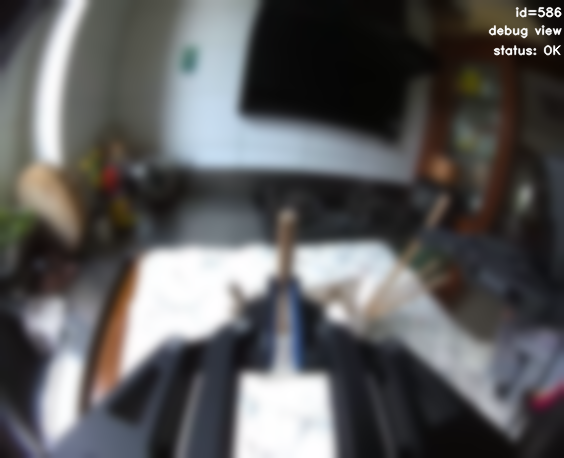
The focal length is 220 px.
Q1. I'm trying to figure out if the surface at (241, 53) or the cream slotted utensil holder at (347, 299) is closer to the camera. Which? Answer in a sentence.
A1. For the surface at (241, 53) versus the cream slotted utensil holder at (347, 299), closer to the camera is the cream slotted utensil holder at (347, 299).

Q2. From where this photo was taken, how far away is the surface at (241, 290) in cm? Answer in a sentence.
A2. The camera's distance to the surface at (241, 290) comes out to 44.7 cm.

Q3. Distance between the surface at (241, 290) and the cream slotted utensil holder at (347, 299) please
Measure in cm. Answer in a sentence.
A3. The surface at (241, 290) and the cream slotted utensil holder at (347, 299) sit about 22.9 cm from each other.

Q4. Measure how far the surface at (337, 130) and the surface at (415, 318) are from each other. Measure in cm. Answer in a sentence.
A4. Taking depth into account, the surface at (337, 130) and the surface at (415, 318) are 95.6 cm apart.

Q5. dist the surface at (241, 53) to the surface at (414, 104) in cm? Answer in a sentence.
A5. The surface at (241, 53) and the surface at (414, 104) are 107.5 cm apart.

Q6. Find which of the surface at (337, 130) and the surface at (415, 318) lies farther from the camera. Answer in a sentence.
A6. In this photo, of the surface at (337, 130) and the surface at (415, 318), the more distant one is the surface at (337, 130).

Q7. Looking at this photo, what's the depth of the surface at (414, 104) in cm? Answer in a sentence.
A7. The picture puts the surface at (414, 104) at a depth of 104.5 cm.

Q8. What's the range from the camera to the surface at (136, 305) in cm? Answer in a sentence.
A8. The surface at (136, 305) appears at a camera distance of 33.4 cm.

